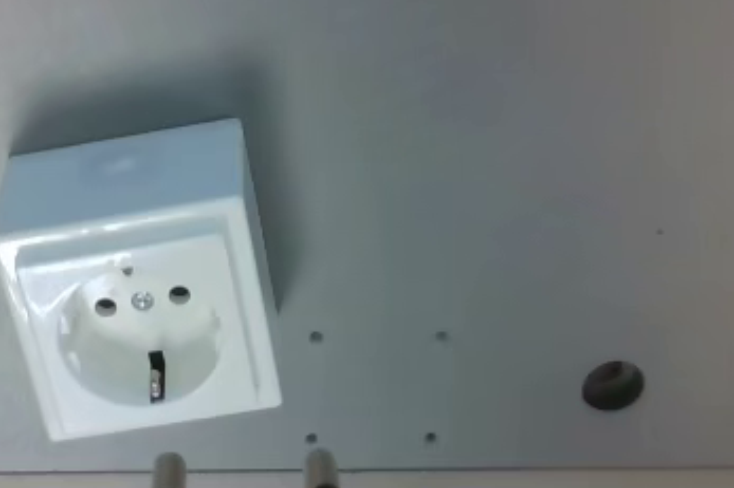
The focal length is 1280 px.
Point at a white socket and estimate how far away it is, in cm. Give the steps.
Location: (127, 239)
Edges: (110, 142), (159, 423)
Apparent size = √((159 − 110)² + (423 − 142)²) = 285 px
Actual size ≈ 7.3 cm
Distance = focal length × actual size / apparent size = 1280 × 7.3 / 285 = 32.8 cm
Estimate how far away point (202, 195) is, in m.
0.30
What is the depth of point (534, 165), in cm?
34.1
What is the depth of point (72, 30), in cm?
32.0
